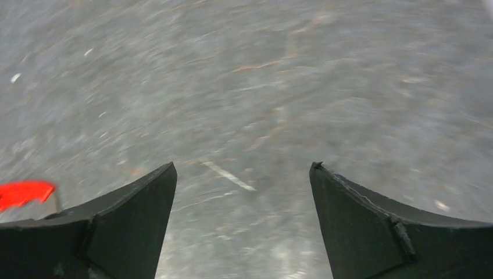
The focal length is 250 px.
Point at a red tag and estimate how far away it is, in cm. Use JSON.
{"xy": [19, 192], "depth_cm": 28.3}
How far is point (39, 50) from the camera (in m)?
0.339
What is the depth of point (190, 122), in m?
0.301
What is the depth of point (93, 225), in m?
0.069
